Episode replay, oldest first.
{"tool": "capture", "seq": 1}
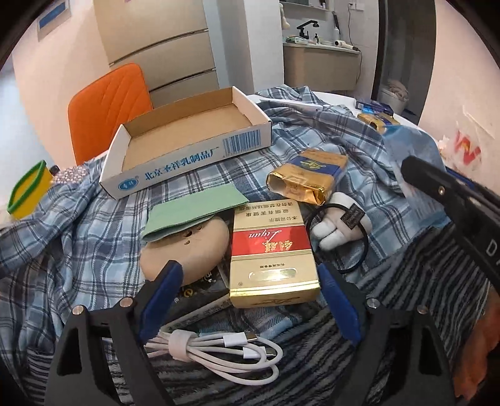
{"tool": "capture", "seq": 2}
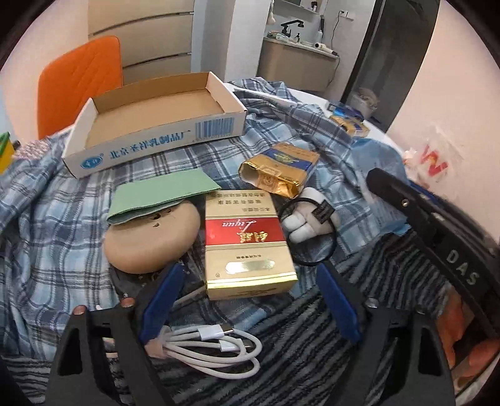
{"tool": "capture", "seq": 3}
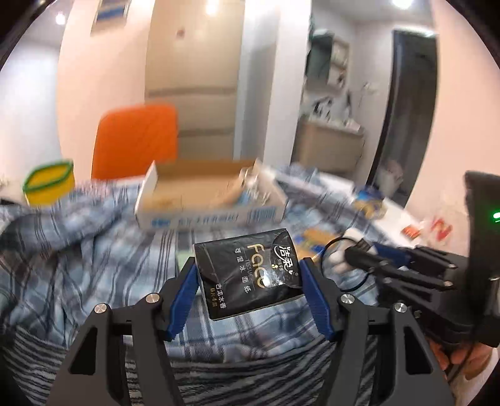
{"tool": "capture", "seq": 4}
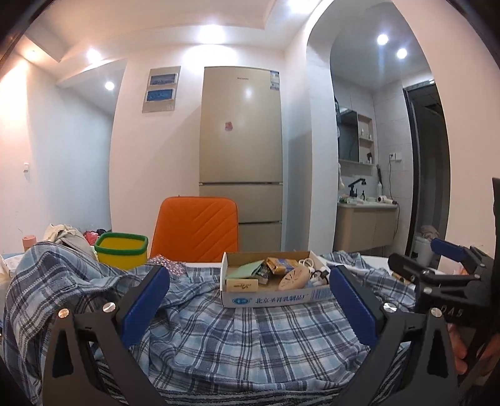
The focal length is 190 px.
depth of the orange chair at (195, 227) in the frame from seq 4 around 733 mm
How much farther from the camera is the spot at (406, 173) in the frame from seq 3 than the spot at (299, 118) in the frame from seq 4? 971 mm
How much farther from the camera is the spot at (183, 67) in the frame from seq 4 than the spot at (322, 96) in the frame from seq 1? 1013 mm
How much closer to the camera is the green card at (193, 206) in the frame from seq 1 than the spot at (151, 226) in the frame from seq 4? 1407 mm
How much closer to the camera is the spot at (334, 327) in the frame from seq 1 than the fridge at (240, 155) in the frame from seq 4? 1046 mm
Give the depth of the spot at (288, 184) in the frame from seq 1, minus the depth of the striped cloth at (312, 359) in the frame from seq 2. 76 mm
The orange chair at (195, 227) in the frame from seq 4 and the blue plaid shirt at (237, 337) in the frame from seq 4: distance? around 536 mm
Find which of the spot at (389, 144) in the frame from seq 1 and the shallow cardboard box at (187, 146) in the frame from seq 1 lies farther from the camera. the shallow cardboard box at (187, 146) in the frame from seq 1
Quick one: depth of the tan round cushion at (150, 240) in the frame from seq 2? around 116 mm
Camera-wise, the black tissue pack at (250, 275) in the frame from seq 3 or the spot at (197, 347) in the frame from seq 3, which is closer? the black tissue pack at (250, 275) in the frame from seq 3
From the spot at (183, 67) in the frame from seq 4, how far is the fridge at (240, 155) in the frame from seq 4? around 1254 mm
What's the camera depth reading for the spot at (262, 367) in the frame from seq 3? around 124 mm
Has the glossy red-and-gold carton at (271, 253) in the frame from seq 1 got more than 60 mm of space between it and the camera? yes
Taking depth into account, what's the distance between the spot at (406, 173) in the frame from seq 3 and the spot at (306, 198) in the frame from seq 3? around 3361 mm
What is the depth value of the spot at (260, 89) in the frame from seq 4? around 1099 mm
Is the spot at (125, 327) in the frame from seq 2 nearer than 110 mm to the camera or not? yes
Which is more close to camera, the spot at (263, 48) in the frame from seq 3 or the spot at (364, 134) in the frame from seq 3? the spot at (263, 48) in the frame from seq 3
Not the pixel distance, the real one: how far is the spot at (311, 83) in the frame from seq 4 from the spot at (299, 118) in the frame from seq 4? around 339 mm
